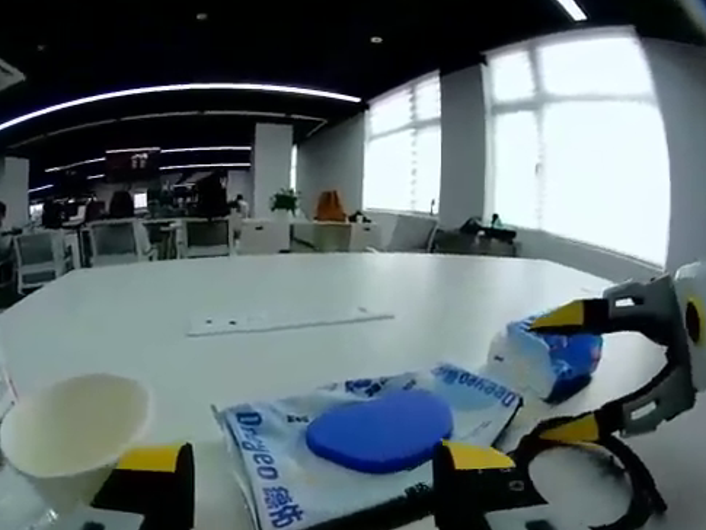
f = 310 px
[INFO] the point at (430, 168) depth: 138.4 in
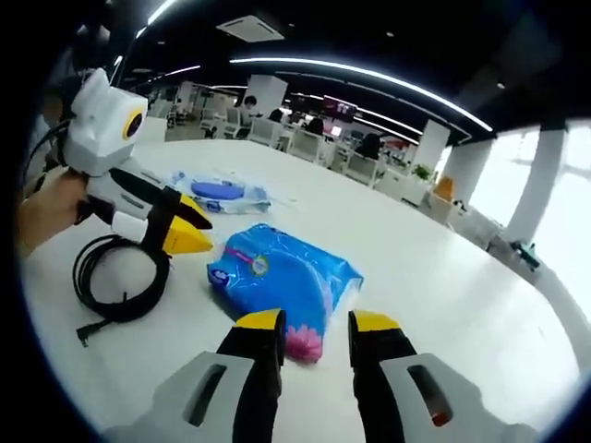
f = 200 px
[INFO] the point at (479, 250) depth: 29.3 in
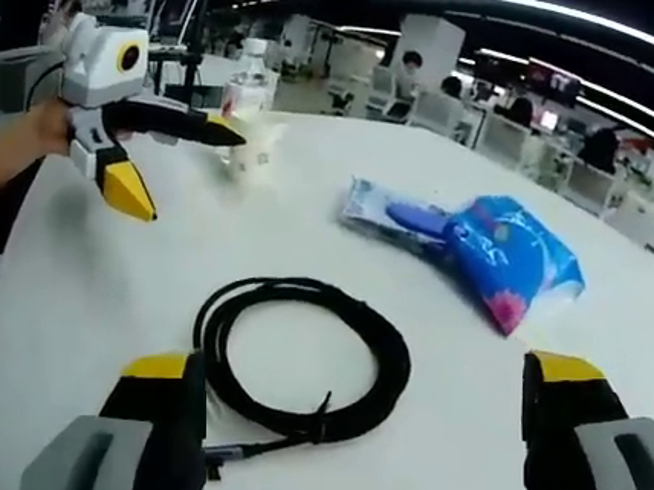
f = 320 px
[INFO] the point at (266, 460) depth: 5.5 in
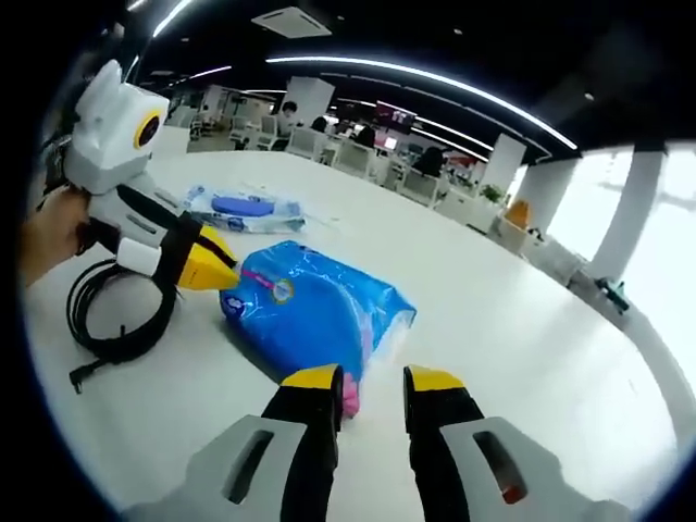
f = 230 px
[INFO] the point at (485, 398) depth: 7.3 in
